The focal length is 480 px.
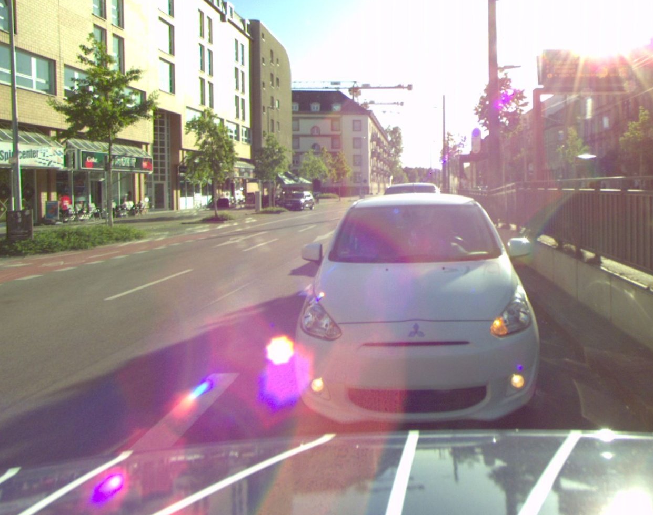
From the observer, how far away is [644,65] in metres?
48.0

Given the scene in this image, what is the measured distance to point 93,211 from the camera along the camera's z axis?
2884 centimetres

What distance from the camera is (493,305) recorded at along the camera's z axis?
3.09m

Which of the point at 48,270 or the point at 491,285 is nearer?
the point at 491,285

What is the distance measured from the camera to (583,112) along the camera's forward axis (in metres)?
69.2

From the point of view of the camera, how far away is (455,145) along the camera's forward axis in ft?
114

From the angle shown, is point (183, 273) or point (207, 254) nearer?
point (183, 273)

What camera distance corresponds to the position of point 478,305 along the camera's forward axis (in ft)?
10.3

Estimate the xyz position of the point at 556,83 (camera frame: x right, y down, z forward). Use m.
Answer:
(4.09, -3.05, 7.56)

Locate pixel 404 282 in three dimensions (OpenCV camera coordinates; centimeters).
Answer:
(62, 18, 362)

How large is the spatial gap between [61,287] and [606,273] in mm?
9856

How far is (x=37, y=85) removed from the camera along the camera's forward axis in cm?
2539

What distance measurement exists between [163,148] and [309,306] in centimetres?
3750

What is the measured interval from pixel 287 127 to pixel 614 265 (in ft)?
198

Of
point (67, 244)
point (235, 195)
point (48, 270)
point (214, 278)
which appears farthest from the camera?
point (235, 195)

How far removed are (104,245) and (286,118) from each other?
152 feet

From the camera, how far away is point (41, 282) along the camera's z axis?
11.2 metres

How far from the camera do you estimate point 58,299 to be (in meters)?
9.23

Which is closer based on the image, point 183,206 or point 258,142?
point 183,206

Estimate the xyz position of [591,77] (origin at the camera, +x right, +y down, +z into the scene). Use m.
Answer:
(4.70, -3.16, 7.45)

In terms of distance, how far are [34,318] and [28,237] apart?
9.55 meters

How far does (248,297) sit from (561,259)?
4878 millimetres

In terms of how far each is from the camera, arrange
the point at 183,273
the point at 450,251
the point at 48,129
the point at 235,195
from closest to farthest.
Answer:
the point at 450,251
the point at 183,273
the point at 48,129
the point at 235,195
